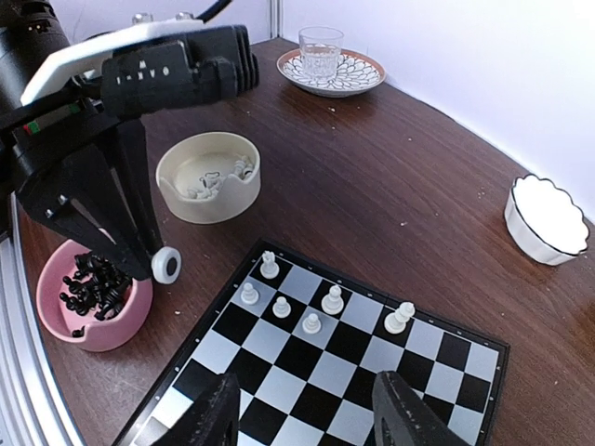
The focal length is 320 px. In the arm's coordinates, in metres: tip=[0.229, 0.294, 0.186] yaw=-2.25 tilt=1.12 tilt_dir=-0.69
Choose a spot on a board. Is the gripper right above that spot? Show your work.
Board: pixel (304, 383)
Spot straight below the gripper: (300, 422)
Gap right in the image: about 0.004 m
Gap up in the image: about 0.034 m
Image right, in the arm's axes = (cos(yaw), sin(yaw)) = (cos(-2.25), sin(-2.25)) = (-0.628, -0.778)
Image up, in the arm's axes = (-sin(yaw), cos(yaw)) = (0.778, -0.628)
Move = gap right * image right + gap up * image up = 0.004 * (-0.628, -0.778) + 0.034 * (0.778, -0.628) = (0.024, -0.024) m
Target = tip + move = (0.229, 0.294) + (0.024, -0.024) = (0.253, 0.270) m
Distance to move = sqrt(0.024^2 + (-0.024)^2) = 0.034 m
Lined up (within 0.02 m)? 0.034 >= 0.02, so no
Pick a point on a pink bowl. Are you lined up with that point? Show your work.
Pink bowl: pixel (104, 334)
Spot straight below the gripper: (300, 422)
Gap right in the image: about -0.170 m
Gap up in the image: about 0.053 m
Image right, in the arm's axes = (cos(yaw), sin(yaw)) = (cos(-2.25), sin(-2.25)) = (-0.628, -0.778)
Image up, in the arm's axes = (-sin(yaw), cos(yaw)) = (0.778, -0.628)
Move = gap right * image right + gap up * image up = -0.170 * (-0.628, -0.778) + 0.053 * (0.778, -0.628) = (0.148, 0.099) m
Target = tip + move = (0.229, 0.294) + (0.148, 0.099) = (0.377, 0.393) m
Distance to move = sqrt(0.148^2 + 0.099^2) = 0.178 m
Lined up (within 0.02 m)? 0.178 >= 0.02, so no
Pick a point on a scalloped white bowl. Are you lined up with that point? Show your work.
Scalloped white bowl: pixel (546, 225)
Spot straight below the gripper: (300, 422)
Gap right in the image: about 0.354 m
Gap up in the image: about 0.211 m
Image right, in the arm's axes = (cos(yaw), sin(yaw)) = (cos(-2.25), sin(-2.25)) = (-0.628, -0.778)
Image up, in the arm's axes = (-sin(yaw), cos(yaw)) = (0.778, -0.628)
Move = gap right * image right + gap up * image up = 0.354 * (-0.628, -0.778) + 0.211 * (0.778, -0.628) = (-0.058, -0.408) m
Target = tip + move = (0.229, 0.294) + (-0.058, -0.408) = (0.171, -0.114) m
Distance to move = sqrt((-0.058)^2 + (-0.408)^2) = 0.412 m
Lined up (within 0.02 m)? 0.412 >= 0.02, so no
